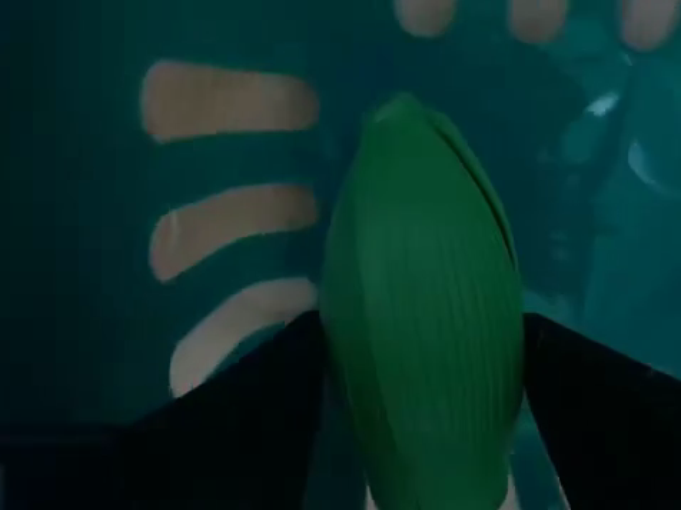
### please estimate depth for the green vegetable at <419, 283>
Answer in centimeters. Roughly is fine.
9 cm

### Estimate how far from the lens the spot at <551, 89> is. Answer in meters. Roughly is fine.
0.12 m

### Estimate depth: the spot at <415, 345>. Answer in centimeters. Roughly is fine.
9 cm

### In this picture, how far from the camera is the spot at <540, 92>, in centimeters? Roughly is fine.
12 cm

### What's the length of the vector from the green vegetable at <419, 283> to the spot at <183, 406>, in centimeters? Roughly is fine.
4 cm

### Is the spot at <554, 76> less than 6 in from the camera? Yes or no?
yes

